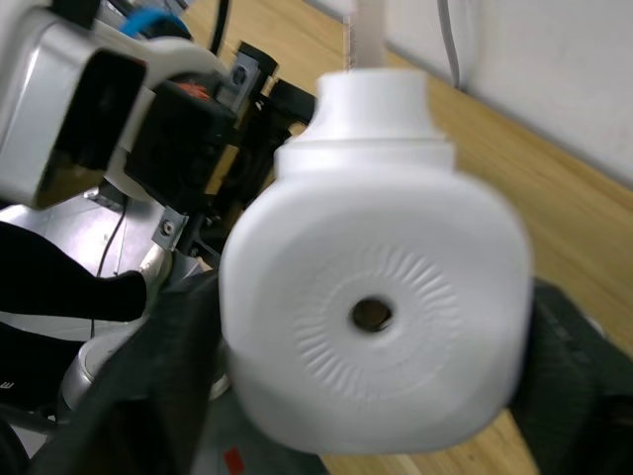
Could you estimate how far the surface at (523, 96) is from the camera?
=> I'd say 31.8 cm.
Compute the depth of the surface at (537, 112) in camera coordinates.
=> Depth: 31.7 cm.
At what distance from the camera does the surface at (381, 351) appear?
=> Estimated at 7.6 cm.
I want to know how far the surface at (387, 148) is from the camera.
=> Maybe 6.8 cm.
From the camera, how far is the surface at (428, 274)?
=> It's about 7.0 cm away.
distance from camera to the surface at (406, 325)?
=> 7.4 cm.
Does the surface at (430, 328) lie beyond 20 cm of the camera?
=> no
